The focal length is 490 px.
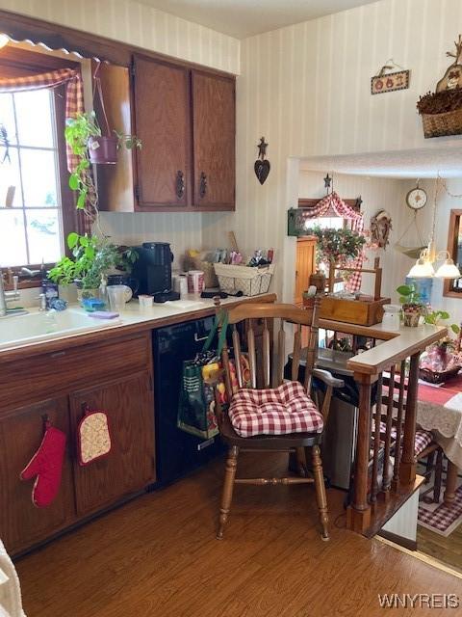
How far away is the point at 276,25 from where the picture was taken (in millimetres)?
2715

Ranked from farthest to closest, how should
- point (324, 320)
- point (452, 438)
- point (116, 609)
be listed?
point (452, 438) → point (324, 320) → point (116, 609)

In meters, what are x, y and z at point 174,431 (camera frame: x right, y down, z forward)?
(-0.29, 0.62, 2.48)

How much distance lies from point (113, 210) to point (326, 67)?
138cm

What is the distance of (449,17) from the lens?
219 cm

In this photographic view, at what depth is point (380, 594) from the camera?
1.81 metres

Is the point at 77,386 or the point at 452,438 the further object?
the point at 452,438

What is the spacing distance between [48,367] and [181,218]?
1.54 meters

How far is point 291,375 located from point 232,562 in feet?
3.01

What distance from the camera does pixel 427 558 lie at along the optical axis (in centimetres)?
203

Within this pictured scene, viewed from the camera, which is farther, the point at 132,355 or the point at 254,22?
the point at 254,22

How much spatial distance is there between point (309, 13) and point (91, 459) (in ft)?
7.95

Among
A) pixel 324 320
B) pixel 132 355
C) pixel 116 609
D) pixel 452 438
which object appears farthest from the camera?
pixel 452 438

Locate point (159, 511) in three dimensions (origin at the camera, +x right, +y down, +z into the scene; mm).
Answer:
(-339, 958, 2316)

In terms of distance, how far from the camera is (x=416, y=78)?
2.32 metres

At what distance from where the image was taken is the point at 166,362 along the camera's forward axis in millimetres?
2396

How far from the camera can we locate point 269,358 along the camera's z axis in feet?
8.90

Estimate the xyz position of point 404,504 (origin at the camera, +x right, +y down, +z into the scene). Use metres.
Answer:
(0.85, 0.96, 2.39)

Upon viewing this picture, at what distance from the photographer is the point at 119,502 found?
2.33 metres

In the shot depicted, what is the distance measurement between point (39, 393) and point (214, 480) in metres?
1.10

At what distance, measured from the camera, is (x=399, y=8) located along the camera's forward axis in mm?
2328

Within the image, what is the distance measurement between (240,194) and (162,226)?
53 cm

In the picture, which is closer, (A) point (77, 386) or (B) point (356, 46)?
(A) point (77, 386)
